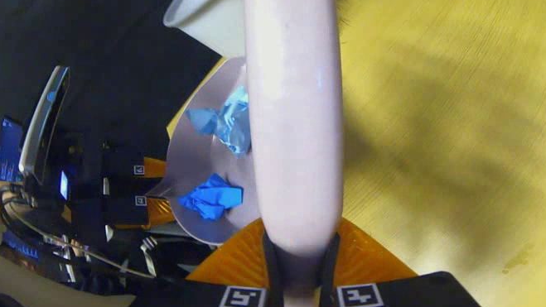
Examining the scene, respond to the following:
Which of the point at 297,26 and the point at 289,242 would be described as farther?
the point at 289,242

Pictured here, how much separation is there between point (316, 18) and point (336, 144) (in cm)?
5.4

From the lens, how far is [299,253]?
0.379ft

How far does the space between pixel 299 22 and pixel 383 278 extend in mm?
115

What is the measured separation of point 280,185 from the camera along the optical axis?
0.337ft

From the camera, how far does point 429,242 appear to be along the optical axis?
0.226 meters

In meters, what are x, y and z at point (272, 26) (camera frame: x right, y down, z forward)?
(-0.001, -0.049, 0.081)

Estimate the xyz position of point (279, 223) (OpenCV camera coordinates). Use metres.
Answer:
(0.002, 0.034, 0.109)

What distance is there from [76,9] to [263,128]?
888 mm

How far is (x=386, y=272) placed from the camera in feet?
0.304

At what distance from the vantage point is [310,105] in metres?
0.092

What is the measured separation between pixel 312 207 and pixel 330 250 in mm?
29

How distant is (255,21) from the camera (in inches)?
3.28

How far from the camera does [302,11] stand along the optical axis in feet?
0.257

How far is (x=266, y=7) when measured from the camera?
0.259ft

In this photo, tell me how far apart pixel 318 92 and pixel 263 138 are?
0.028m

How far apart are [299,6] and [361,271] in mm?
119

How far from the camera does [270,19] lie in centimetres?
8.0

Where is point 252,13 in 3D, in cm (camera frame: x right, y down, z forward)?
(-0.8, -5.7, 8.3)

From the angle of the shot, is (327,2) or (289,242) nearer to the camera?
(327,2)
